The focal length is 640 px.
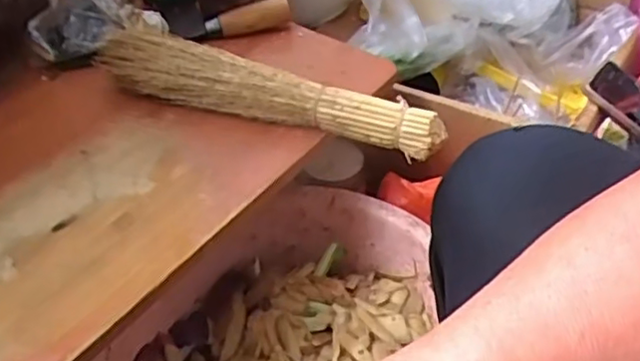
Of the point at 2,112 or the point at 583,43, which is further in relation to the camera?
the point at 583,43

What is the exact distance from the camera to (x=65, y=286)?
1.661 ft

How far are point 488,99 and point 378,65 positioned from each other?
0.192 m

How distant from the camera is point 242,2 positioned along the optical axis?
75.7 cm

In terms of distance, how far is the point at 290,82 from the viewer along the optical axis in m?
0.622

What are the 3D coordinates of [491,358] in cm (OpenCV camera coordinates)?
(6.4, 6.6, 23.7)

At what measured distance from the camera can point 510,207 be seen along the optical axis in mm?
382

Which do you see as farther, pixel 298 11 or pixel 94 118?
pixel 298 11

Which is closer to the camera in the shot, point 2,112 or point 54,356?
point 54,356

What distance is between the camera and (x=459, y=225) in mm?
388

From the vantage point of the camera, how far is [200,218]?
21.78 inches

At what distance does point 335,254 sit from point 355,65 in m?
0.228

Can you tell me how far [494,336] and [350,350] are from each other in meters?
0.438

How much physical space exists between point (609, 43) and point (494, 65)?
0.500 ft

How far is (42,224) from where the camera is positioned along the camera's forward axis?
549 millimetres

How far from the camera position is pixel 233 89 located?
62.4 cm

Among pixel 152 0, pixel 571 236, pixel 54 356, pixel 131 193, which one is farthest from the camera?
pixel 152 0

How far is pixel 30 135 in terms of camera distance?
0.638 meters

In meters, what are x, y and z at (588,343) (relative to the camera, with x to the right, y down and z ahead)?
(0.102, 0.062, 0.243)

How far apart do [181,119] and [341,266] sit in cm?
25.8

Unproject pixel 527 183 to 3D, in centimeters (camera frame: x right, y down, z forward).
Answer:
(12.3, 0.2, 37.9)

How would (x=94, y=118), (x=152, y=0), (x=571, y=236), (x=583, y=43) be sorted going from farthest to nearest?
(x=583, y=43), (x=152, y=0), (x=94, y=118), (x=571, y=236)

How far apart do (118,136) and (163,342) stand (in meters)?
0.234
